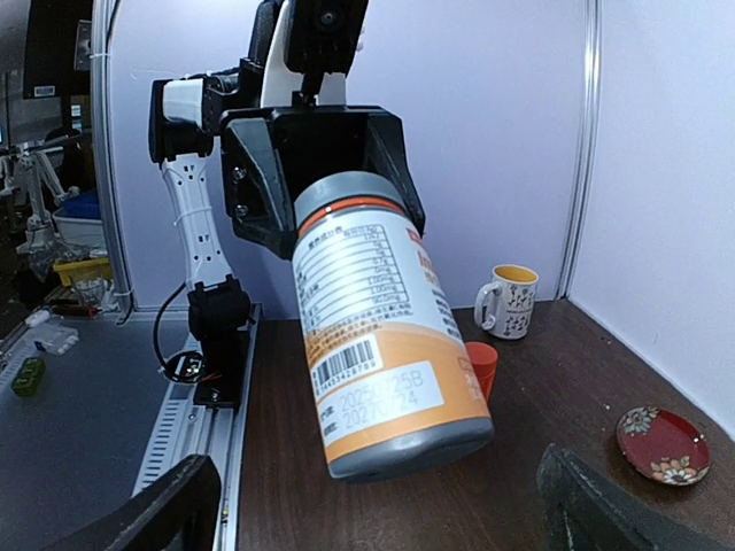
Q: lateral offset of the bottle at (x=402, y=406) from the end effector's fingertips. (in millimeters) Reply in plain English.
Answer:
It comes to 6 mm to the right.
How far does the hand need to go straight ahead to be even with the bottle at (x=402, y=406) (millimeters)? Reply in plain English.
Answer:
Approximately 12 mm.
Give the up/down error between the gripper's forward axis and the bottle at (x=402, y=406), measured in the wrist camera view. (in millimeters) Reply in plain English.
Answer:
Roughly 17 mm up.
